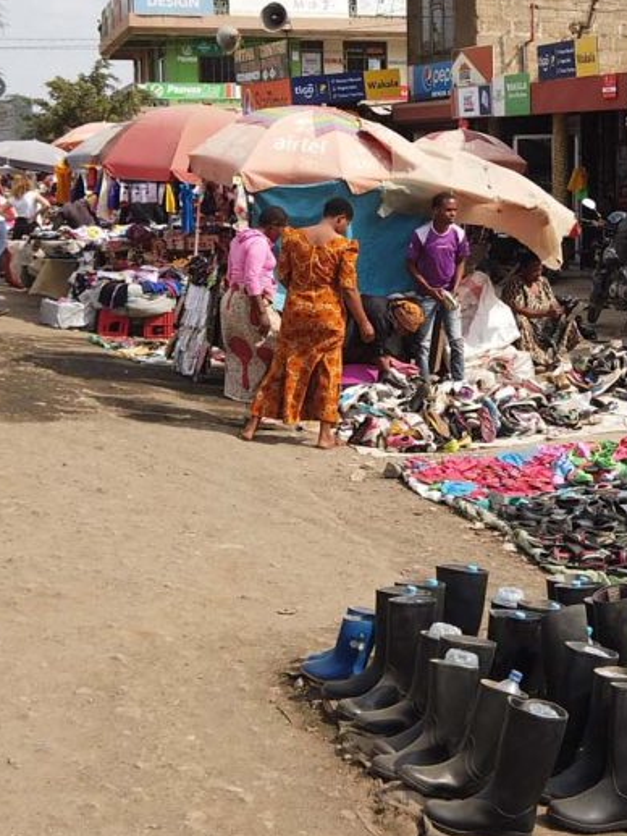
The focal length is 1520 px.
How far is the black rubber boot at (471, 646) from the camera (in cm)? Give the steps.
Edge pixels: (446, 654), (495, 654)
Physical span ≈ 17.1 cm
Apparent span = 495 - 446 = 49 px
Depth = focal length · physical span / apparent span = 1520 · 17.1 / 49 = 530.4 cm
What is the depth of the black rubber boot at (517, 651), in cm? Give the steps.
Edge pixels: (535, 609), (524, 686)
Physical span ≈ 28.1 cm
Apparent span = √((535 - 524)² + (686 - 609)²) = 78 px
Depth = focal length · physical span / apparent span = 1520 · 28.1 / 78 = 547.6 cm
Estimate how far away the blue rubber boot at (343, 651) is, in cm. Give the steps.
Edge pixels: (371, 611), (310, 681)
Physical span ≈ 36.4 cm
Apparent span = √((371 - 310)² + (681 - 611)²) = 93 px
Depth = focal length · physical span / apparent span = 1520 · 36.4 / 93 = 594.9 cm
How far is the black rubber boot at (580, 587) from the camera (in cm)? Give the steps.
Edge pixels: (546, 591), (607, 584)
Physical span ≈ 23.8 cm
Apparent span = √((607 - 546)² + (591 - 584)²) = 61 px
Depth = focal length · physical span / apparent span = 1520 · 23.8 / 61 = 593.0 cm
